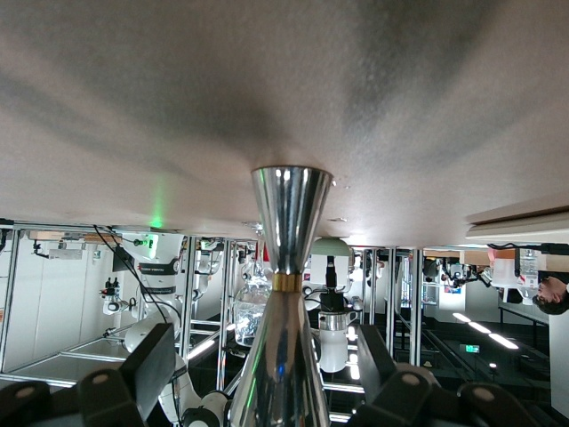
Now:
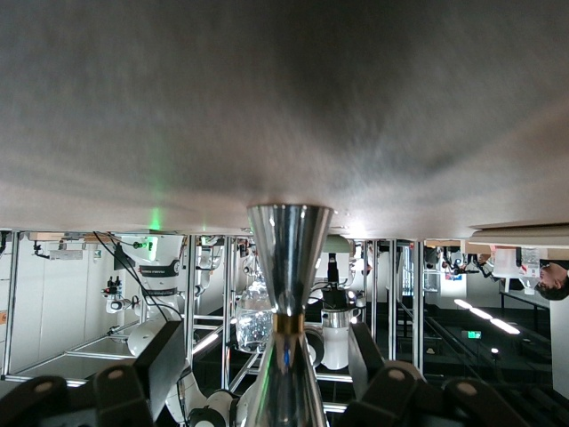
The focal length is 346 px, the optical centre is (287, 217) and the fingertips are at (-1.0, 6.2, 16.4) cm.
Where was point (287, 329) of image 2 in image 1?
[286, 288]
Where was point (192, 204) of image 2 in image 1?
[196, 166]
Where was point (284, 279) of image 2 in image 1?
[284, 240]
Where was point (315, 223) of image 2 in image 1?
[316, 187]
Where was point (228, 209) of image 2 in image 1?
[233, 177]
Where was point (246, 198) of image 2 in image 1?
[251, 157]
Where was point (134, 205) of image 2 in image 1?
[136, 181]
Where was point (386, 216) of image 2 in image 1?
[385, 194]
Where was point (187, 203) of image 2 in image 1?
[191, 165]
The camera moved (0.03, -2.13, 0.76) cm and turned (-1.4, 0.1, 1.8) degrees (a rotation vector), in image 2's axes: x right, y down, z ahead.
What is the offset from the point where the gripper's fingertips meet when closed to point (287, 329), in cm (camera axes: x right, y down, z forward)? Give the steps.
Match in image 1: (286, 288)
Lens distortion: small
Corrected for the turn = (286, 288) rotated by (1.4, -0.1, -1.8) degrees = (287, 279)
Disparity in y = 279 - 329 = -50 px
Pixels from centre = 279 - 217 = 62 px
Depth = (focal length × move down - pixels from centre × move ahead) / disparity = (346 × (-2.13) - 62 × 0.76) / (-50) = (-736.98 - 47.12) / (-50) = -784.1 / (-50) = 15.7 cm
Right of the camera = (x - centre x) × depth / focal length = (287 - 287) × 15.7 / 346 = 0.0 cm
Down from the camera = (y - centre y) × depth / focal length = (329 - 217) × 15.7 / 346 = 5.1 cm
Offset = (right, down, depth) - fingertips = (0.0, 5.1, 15.7) - (-1.0, 6.2, 16.4) = (1.0, -1.1, -0.7) cm
Between the fingers? maybe
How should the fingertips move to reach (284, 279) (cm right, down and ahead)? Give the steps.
Match in image 1: (284, 240)
Lens distortion: small
Corrected for the turn = (284, 240) rotated by (1.4, -0.1, -1.8) degrees = (284, 232)
Disparity in y = 232 - 279 = -47 px
Pixels from centre = 232 - 217 = 15 px
Depth = (focal length × move down - pixels from centre × move ahead) / disparity = (346 × (-2.13) - 15 × 0.76) / (-47) = (-736.98 - 11.4) / (-47) = -748.38 / (-47) = 15.9 cm
Right of the camera = (x - centre x) × depth / focal length = (284 - 287) × 15.9 / 346 = -0.1 cm
Down from the camera = (y - centre y) × depth / focal length = (279 - 217) × 15.9 / 346 = 2.8 cm
Offset = (right, down, depth) - fingertips = (-0.1, 2.8, 15.9) - (-1.0, 6.2, 16.4) = (0.9, -3.4, -0.5) cm
Between the fingers? no
